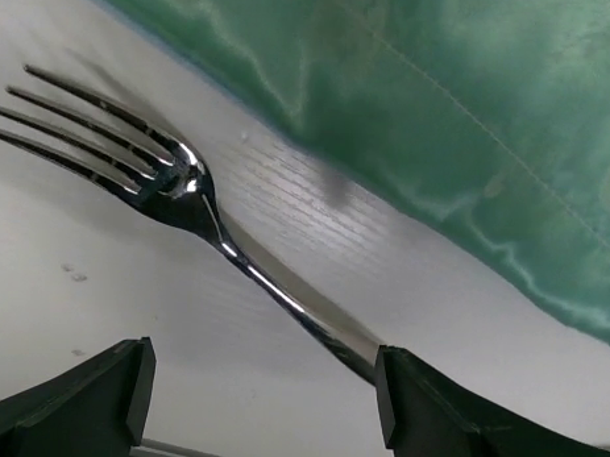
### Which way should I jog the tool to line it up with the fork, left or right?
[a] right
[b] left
b

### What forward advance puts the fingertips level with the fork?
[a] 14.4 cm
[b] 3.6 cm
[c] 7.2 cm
b

